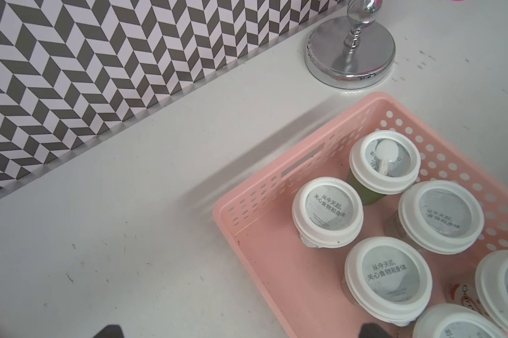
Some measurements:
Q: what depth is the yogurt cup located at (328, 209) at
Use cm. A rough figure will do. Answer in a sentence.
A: The camera is separated from the yogurt cup located at (328, 209) by 27 centimeters.
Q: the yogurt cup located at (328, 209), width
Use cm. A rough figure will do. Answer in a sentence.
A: The breadth of the yogurt cup located at (328, 209) is about 7 centimeters.
